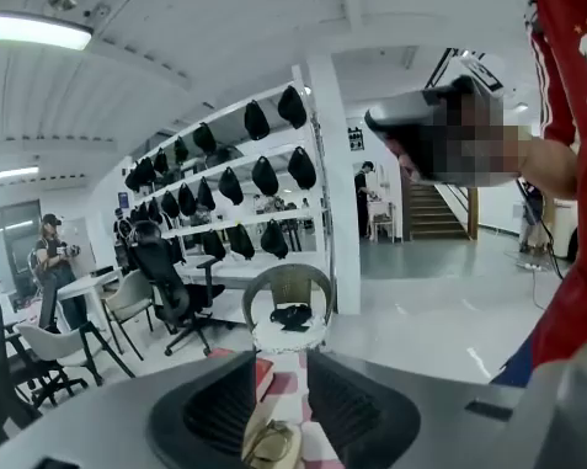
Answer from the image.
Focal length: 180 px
How far is the spot at (246,320) from me, looking through this camera? Roughly is fine. Reply in plain English.
Answer:
The depth is 1.0 m.
how far the spot at (266,245) from the spot at (311,111)
Roughly is fine. Reply in plain English.
Answer:
approx 1.3 m
nearer the camera? the spot at (231,293) or the spot at (163,291)
Reply in plain English.
Answer:
That's the spot at (163,291).
